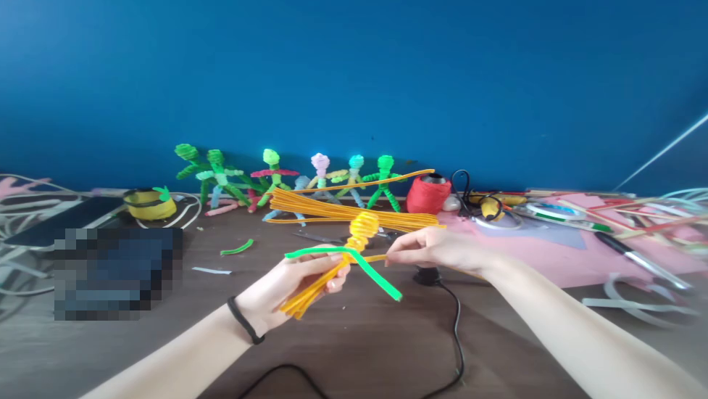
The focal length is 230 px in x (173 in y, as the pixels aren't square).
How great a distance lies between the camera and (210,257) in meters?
0.31

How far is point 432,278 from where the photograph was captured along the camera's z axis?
29.0 cm

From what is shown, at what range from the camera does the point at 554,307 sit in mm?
195

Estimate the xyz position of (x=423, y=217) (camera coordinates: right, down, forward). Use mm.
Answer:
(124, 45, 417)

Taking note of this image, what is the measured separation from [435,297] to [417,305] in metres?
0.03

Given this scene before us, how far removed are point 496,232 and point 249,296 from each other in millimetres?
404

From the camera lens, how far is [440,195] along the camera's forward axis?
0.41 meters

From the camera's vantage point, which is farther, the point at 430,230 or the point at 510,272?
the point at 430,230

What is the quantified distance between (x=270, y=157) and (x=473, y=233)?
14.99 inches

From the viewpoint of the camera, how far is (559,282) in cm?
31.7

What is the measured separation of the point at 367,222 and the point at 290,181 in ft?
0.89

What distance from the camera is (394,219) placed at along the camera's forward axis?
418 mm

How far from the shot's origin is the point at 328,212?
1.345 feet

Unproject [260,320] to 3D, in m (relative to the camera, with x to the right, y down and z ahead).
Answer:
(-0.077, 0.132, 0.172)

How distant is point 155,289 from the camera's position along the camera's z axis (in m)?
0.26

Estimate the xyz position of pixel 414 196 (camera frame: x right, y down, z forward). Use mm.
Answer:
(110, -5, 428)

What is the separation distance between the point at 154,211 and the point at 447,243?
1.427 feet

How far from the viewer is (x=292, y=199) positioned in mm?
409

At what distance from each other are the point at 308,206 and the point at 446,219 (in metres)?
0.26
